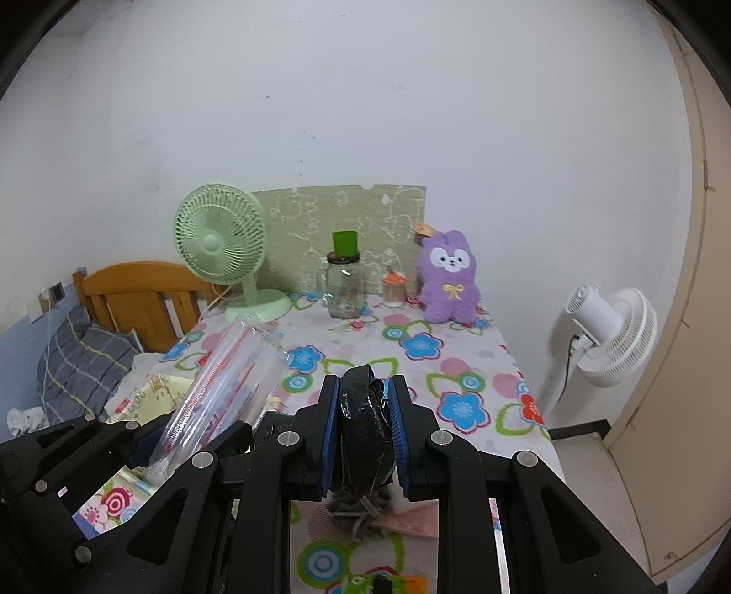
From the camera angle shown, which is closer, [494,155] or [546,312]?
[494,155]

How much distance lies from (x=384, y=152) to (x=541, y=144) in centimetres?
41.0

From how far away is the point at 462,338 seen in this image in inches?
21.21

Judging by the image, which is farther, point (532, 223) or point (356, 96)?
point (532, 223)

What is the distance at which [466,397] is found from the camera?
39.5 centimetres

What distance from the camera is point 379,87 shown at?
499 millimetres

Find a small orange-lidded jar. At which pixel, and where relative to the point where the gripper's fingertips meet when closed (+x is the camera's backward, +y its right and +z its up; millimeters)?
[394, 288], offset (-513, 71, 92)

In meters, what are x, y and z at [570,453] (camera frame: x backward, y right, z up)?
(-0.921, 0.966, -0.651)

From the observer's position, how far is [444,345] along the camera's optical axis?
523 mm

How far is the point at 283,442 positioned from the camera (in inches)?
3.01

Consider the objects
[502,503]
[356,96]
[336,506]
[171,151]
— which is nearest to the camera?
[502,503]

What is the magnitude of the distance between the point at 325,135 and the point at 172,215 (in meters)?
0.522

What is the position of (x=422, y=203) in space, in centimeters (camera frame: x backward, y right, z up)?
(-62.7, 14.1, 26.1)

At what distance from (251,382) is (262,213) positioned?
433 mm

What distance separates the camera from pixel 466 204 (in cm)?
61.3

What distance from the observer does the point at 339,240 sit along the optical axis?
55.6 centimetres

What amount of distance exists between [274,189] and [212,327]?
37.3 centimetres

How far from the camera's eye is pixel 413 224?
0.652 meters
